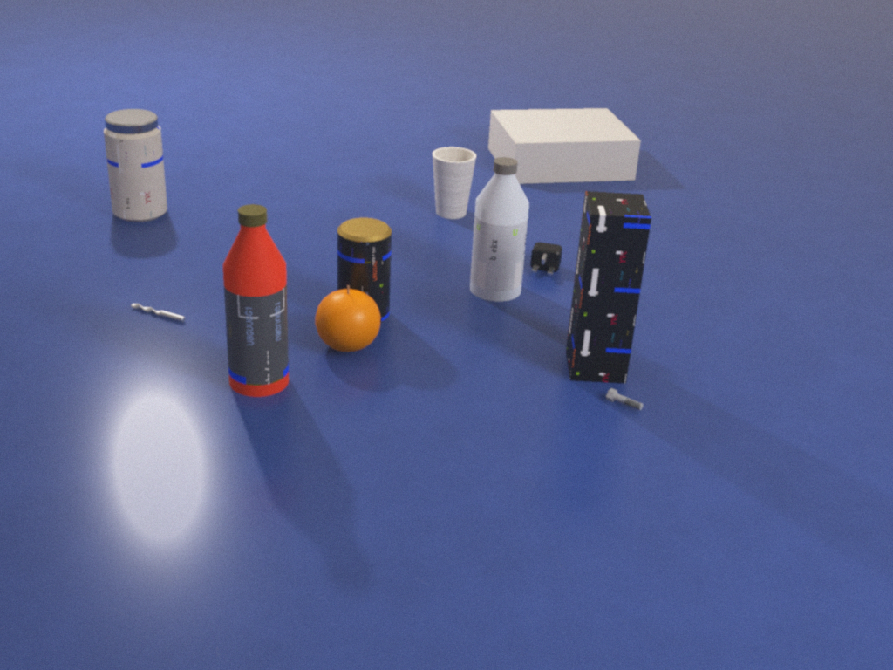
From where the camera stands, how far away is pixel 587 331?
123.8cm

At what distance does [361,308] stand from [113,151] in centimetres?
51.6

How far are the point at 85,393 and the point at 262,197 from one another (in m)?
0.59

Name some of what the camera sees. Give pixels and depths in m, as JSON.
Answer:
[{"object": "box", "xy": [607, 285], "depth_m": 1.210}]

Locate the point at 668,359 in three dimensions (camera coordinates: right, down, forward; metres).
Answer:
(0.270, 0.030, 1.326)

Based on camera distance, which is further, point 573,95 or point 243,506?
point 573,95

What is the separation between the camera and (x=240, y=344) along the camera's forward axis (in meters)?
1.18

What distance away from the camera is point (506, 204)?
137.5 centimetres

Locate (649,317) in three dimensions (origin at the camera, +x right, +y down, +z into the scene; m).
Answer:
(0.263, -0.022, 1.418)

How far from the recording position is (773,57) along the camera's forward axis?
260.9cm

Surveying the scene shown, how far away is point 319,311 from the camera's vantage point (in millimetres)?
1278

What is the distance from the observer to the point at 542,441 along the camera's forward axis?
3.808 feet

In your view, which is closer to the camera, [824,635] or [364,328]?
[824,635]

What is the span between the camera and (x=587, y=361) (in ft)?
4.13

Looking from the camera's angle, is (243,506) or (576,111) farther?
(576,111)

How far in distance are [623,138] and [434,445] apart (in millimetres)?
861

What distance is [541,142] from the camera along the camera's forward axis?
1779 millimetres

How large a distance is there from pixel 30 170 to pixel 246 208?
778mm
